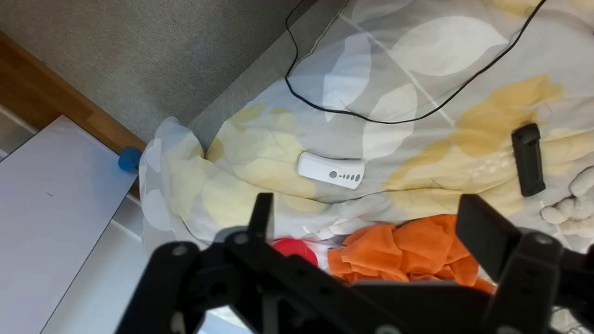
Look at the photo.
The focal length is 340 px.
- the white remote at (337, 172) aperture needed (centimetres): 4.9
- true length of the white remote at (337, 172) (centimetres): 13.2
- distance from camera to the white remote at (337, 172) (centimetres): 66.1
